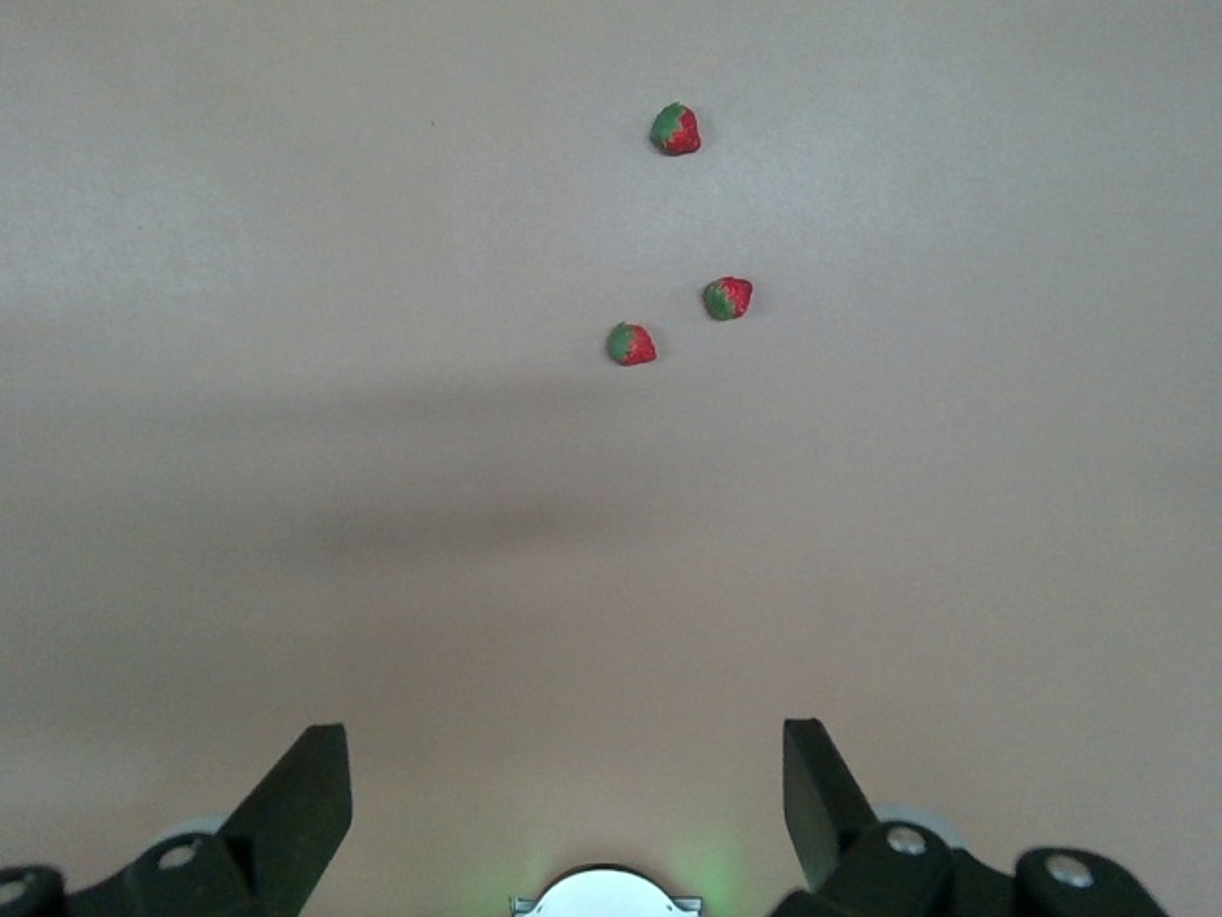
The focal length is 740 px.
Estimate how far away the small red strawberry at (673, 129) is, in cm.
49.3
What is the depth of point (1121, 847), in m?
0.682
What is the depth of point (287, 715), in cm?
67.6
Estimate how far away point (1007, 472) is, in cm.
59.8
